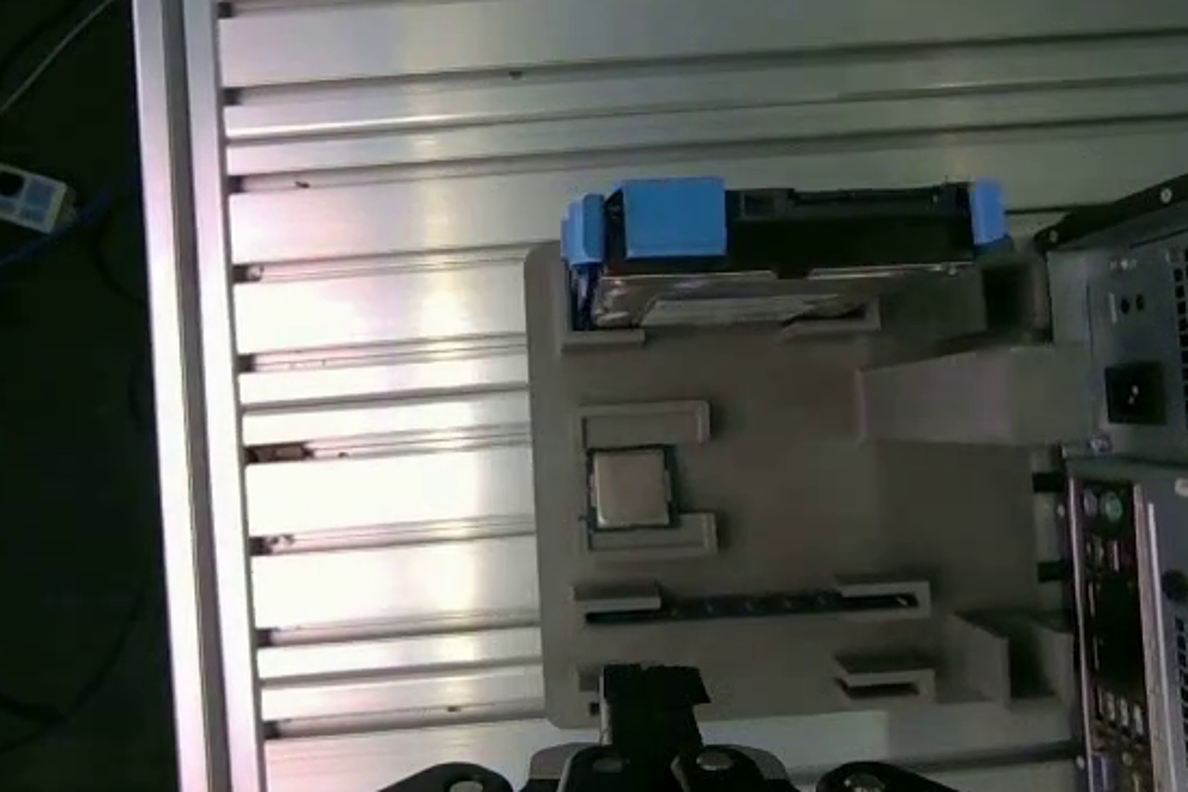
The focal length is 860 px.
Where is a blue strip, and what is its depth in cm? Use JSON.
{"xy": [674, 215], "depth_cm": 22.1}
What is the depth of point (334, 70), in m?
0.383
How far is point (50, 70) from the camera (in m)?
1.203
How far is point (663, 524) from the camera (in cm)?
35.9
